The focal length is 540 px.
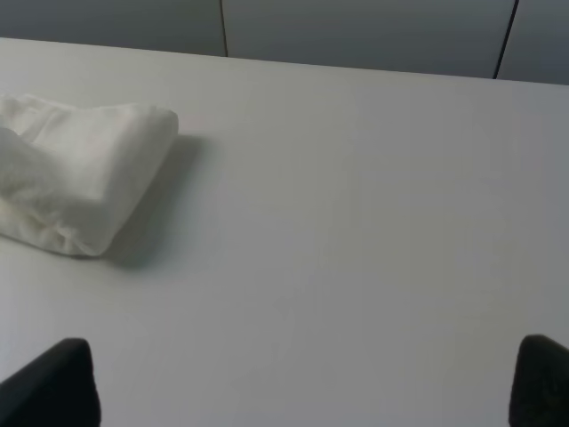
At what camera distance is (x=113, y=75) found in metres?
0.64

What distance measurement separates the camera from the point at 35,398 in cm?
9.4

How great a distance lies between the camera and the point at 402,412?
14.62 inches

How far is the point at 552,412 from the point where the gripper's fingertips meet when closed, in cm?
5.4

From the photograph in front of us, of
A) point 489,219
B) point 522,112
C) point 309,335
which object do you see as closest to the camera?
point 309,335

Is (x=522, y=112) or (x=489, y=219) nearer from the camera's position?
(x=489, y=219)

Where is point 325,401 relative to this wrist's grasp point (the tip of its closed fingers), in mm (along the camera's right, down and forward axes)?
(25, 99, 256)

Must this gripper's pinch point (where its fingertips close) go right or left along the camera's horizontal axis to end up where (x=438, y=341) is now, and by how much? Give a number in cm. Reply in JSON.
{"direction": "right", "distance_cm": 11.1}

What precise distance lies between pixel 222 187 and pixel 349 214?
123 mm

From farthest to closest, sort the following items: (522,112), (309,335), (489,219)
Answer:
(522,112), (489,219), (309,335)

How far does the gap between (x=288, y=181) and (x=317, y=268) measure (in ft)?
0.34

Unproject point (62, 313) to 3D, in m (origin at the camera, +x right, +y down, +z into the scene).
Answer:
(-0.173, 0.076, 0.423)

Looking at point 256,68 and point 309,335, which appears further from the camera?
point 256,68

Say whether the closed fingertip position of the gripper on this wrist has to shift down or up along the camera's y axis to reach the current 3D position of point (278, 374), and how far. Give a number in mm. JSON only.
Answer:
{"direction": "down", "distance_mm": 84}

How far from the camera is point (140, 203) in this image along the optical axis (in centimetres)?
50.0

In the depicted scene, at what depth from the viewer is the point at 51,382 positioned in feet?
0.33

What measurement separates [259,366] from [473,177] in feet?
0.91

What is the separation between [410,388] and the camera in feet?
1.26

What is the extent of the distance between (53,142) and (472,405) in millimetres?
421

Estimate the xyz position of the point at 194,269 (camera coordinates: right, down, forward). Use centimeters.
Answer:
(-7.7, 4.5, 45.0)

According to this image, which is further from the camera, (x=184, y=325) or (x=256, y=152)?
(x=256, y=152)

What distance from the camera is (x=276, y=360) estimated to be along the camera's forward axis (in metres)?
0.40

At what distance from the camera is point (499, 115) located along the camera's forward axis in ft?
1.91

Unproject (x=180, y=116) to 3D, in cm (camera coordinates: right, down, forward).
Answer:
(-11.4, -10.7, 58.4)

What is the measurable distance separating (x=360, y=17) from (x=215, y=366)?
50.9 centimetres

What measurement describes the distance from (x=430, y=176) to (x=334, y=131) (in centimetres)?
11.1

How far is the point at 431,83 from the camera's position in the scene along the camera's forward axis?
0.62 metres
